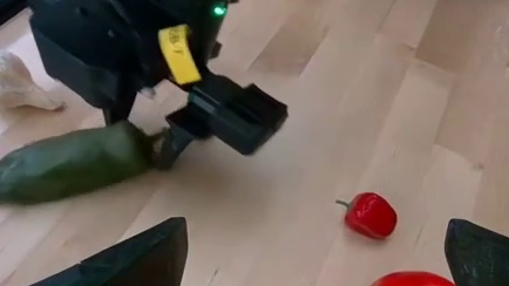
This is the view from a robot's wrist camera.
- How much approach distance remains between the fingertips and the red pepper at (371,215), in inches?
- That'd be 6.0 inches.
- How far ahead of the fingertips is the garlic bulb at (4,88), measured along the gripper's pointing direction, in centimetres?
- About 20.4 centimetres.
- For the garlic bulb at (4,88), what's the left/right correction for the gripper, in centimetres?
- Maybe 23.1 centimetres to the left.
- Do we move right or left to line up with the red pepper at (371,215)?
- For the red pepper at (371,215), it's right.
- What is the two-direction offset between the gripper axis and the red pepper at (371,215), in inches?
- Shift 2.1 inches to the right and 2.7 inches down.
